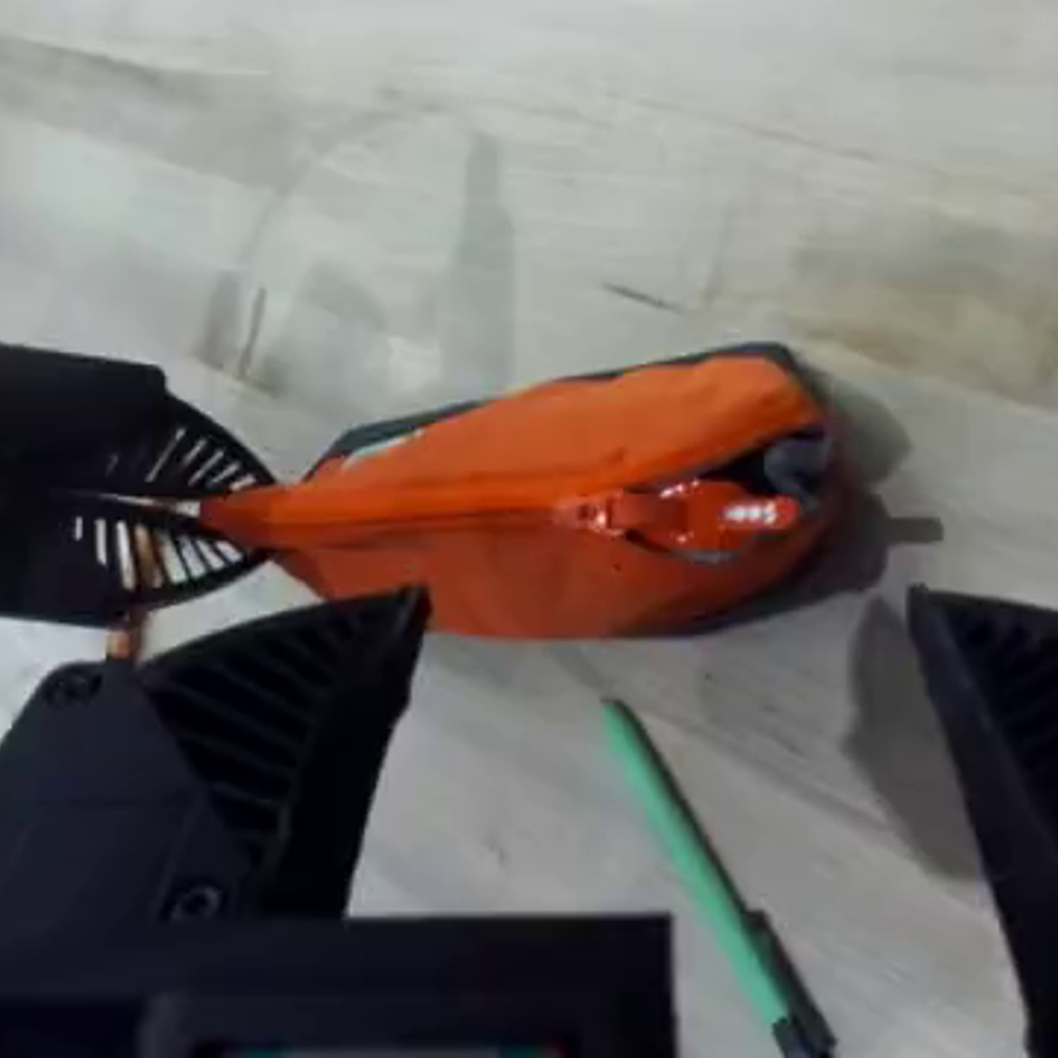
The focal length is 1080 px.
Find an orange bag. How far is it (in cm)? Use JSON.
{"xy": [598, 504], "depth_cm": 28.5}
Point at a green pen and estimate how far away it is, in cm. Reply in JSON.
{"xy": [742, 927], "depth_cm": 33.7}
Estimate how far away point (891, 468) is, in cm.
33.2
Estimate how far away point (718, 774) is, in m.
0.35
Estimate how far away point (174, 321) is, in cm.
54.8
